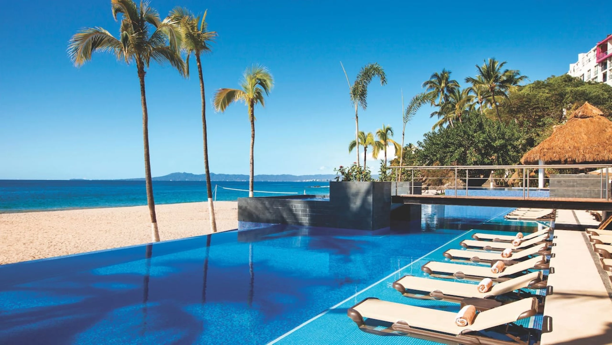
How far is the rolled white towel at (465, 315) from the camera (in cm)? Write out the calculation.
Edges: (465, 305), (465, 326)
Real span ≈ 18.1 cm
Span in the image = 326 − 305 = 21 px
Focal length ≈ 380 px
Distance = focal length × real span ÷ span in the image = 380 × 18.1 ÷ 21 = 327.5 cm
